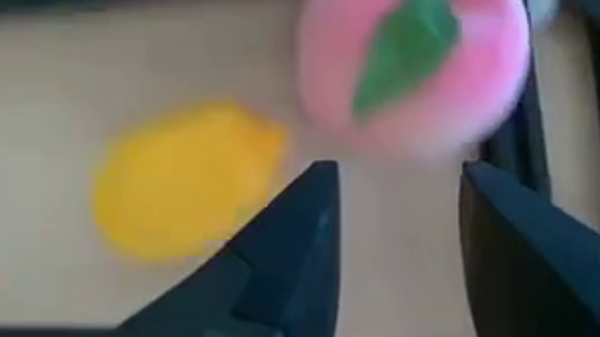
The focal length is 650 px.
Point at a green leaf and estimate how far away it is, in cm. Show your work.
Pixel: (416, 37)
Edges: (352, 102), (450, 4)
Size in the image = √((450 − 352)² + (102 − 4)²) = 139 px
Real size ≈ 4.0 cm
Depth = focal length × real size / size in the image = 650 × 4.0 / 139 = 18.7 cm
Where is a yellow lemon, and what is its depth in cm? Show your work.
Pixel: (191, 167)
Edges: (96, 213), (285, 150)
Size in the image = √((285 − 96)² + (213 − 150)²) = 199 px
Real size ≈ 6.4 cm
Depth = focal length × real size / size in the image = 650 × 6.4 / 199 = 20.9 cm
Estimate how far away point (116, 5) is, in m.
0.25
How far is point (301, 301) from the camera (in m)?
0.06
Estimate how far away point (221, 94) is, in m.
0.25
